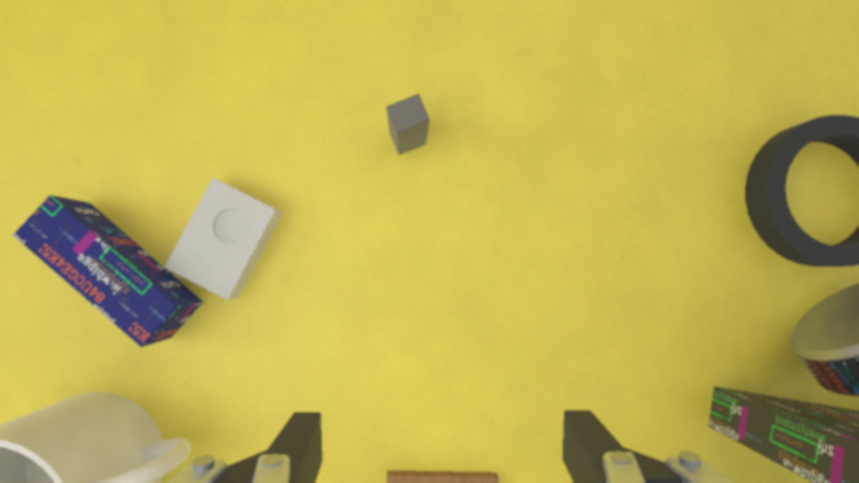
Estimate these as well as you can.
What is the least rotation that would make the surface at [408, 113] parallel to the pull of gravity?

90°

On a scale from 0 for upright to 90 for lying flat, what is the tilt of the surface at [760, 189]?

2°

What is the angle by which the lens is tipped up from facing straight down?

3°

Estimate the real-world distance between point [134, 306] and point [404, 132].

0.19 metres

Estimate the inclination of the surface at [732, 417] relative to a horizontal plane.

90°

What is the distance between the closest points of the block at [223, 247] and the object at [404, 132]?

0.09 metres

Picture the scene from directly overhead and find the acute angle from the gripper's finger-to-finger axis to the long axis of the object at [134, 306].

41°

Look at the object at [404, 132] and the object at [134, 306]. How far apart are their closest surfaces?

0.17 metres

